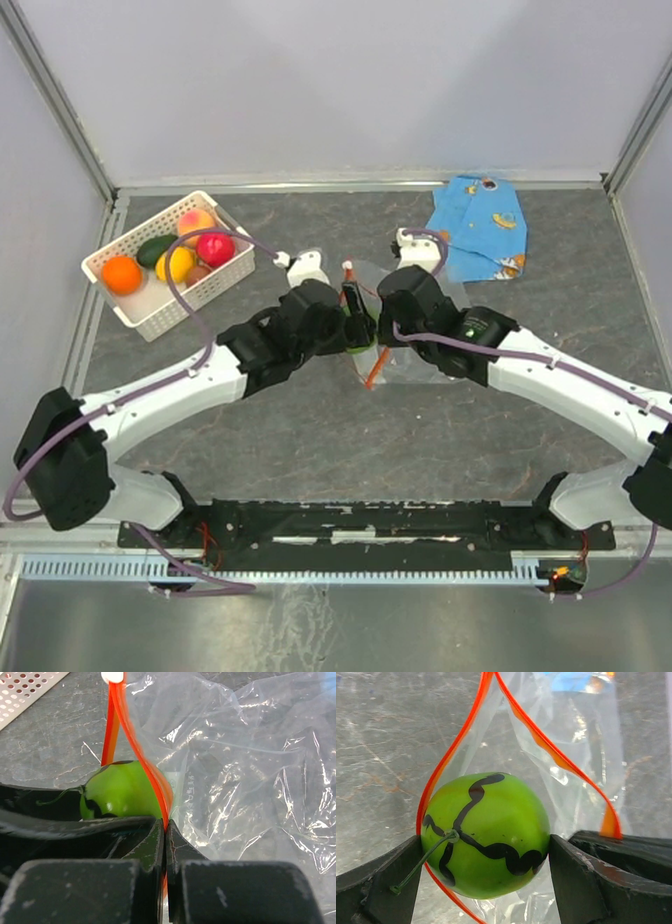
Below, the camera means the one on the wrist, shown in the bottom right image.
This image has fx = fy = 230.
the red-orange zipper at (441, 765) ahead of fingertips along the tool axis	15.0 cm.
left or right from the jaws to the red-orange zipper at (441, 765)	Left.
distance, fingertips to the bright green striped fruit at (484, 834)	3.7 cm.
